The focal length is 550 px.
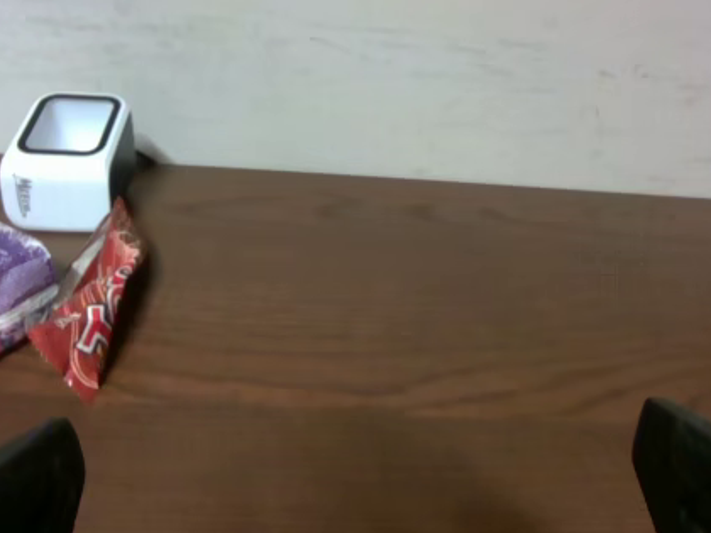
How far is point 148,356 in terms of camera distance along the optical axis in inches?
13.65

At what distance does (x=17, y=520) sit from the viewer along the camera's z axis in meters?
0.076

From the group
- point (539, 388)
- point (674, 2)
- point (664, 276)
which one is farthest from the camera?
point (674, 2)

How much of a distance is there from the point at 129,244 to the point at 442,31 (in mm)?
363

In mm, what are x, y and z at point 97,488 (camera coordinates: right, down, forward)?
(-126, 108, 266)

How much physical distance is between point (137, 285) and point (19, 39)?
0.318 m

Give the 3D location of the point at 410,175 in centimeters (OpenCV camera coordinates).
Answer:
(6.2, -10.3, 61.9)

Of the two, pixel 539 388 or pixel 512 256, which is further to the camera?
pixel 512 256

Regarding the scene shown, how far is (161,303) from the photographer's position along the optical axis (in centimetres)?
39.2

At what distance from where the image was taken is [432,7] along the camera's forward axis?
0.528 m

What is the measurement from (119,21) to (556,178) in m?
0.490

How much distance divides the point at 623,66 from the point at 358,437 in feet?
1.580

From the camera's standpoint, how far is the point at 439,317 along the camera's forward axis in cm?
40.6

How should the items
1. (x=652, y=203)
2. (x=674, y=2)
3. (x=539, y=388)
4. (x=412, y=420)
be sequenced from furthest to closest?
(x=652, y=203)
(x=674, y=2)
(x=539, y=388)
(x=412, y=420)

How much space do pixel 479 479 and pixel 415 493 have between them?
3.6 centimetres

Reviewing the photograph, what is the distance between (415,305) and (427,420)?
0.113 m

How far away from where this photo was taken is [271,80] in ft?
1.838

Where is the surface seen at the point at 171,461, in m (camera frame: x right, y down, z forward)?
(-0.095, 0.101, 0.283)

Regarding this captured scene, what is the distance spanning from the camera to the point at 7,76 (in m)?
0.549

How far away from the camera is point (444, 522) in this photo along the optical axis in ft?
0.875

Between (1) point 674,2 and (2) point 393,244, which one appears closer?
(2) point 393,244

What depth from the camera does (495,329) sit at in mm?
398

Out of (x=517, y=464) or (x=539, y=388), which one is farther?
(x=539, y=388)
